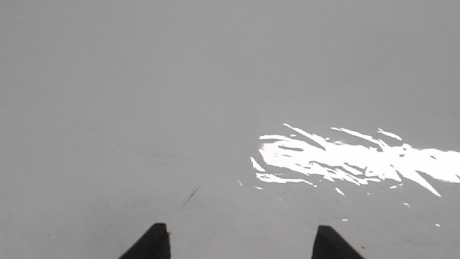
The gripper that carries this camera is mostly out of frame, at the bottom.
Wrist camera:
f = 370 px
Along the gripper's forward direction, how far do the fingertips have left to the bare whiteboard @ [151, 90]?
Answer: 15.5 cm
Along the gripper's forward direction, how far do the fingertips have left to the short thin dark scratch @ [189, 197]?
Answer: 10.5 cm
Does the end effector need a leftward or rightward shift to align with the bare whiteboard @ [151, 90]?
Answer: Left
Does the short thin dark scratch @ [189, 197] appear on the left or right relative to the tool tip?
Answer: Left
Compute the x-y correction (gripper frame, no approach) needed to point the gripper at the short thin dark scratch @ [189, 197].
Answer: Left by 3.1 cm, then down by 3.8 cm
